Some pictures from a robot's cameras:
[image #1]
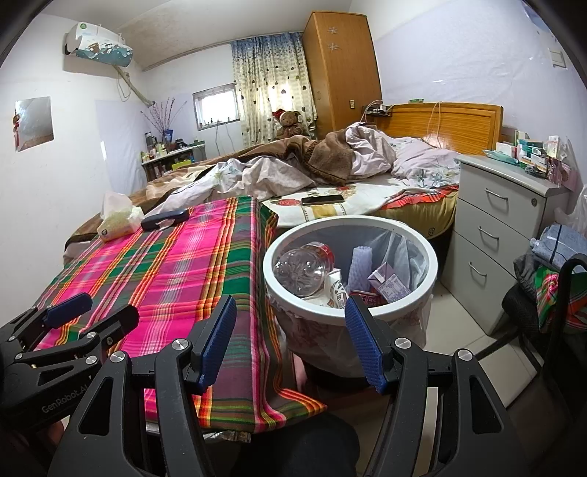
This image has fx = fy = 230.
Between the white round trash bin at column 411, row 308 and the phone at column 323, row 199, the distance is 67.3 cm.
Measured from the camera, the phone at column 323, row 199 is 83.0 cm away.
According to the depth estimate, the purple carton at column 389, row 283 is 28.0 cm from the camera.
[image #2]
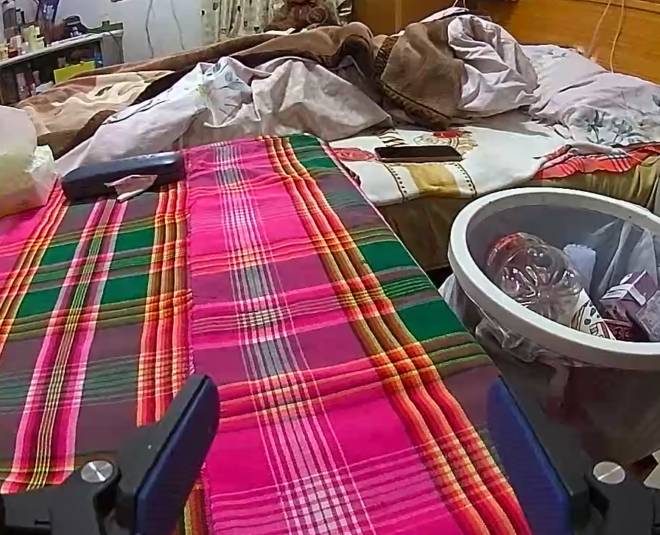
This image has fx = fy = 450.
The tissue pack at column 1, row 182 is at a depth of 41.0 cm.
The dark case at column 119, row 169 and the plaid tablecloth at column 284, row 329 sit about 30.3 cm from each other.
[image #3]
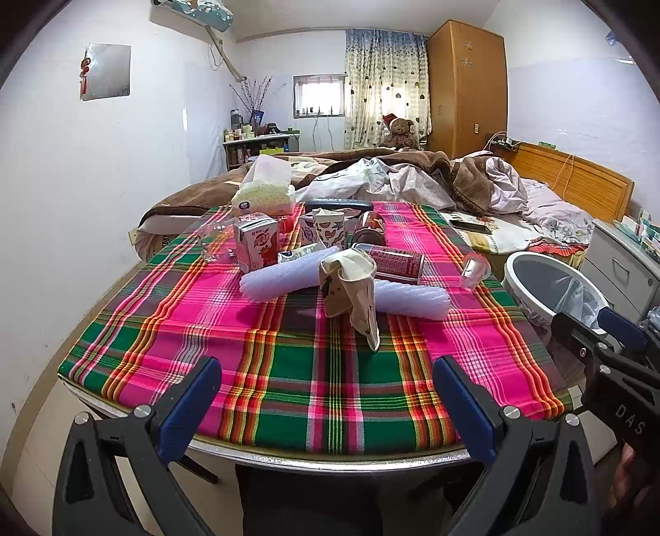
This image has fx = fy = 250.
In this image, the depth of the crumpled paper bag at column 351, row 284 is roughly 18.4 cm.
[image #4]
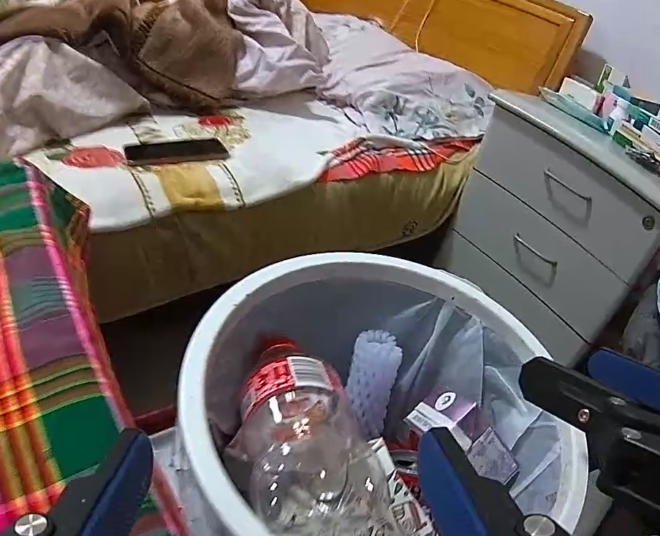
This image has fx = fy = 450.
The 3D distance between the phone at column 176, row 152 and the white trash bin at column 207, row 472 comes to 58.1 cm.
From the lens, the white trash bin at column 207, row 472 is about 17.0 cm away.
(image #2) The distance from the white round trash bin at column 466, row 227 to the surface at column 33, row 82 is 264.6 cm.
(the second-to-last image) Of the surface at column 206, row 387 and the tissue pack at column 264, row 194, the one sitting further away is the tissue pack at column 264, row 194.
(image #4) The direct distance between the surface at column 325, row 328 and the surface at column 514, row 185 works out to 59.7 cm.
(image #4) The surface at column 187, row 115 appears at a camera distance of 79.3 cm.
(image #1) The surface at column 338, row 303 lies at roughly 27.4 cm from the camera.
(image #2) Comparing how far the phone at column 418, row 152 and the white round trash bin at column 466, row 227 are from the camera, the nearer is the white round trash bin.
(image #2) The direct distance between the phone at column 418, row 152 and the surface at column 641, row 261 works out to 52.3 cm.
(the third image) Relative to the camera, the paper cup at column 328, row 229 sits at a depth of 28.9 cm.
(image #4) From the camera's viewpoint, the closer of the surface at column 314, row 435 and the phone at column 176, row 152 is the surface at column 314, row 435.
